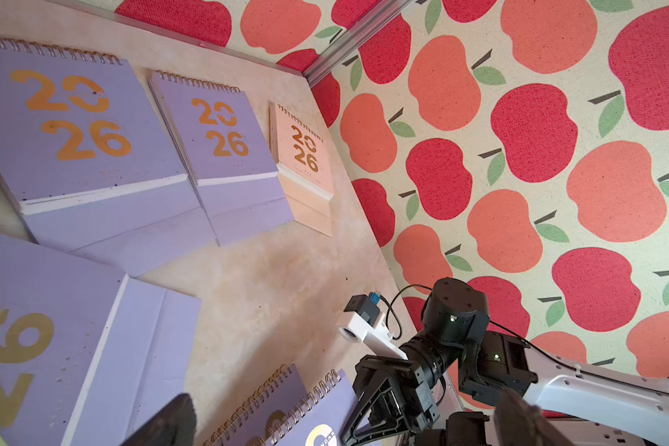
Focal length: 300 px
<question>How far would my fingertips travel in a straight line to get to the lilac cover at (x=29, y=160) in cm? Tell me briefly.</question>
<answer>30.3 centimeters from the fingertips.</answer>
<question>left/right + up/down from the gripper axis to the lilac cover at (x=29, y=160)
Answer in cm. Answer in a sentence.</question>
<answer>Move 24.7 centimeters left and 3.3 centimeters up.</answer>
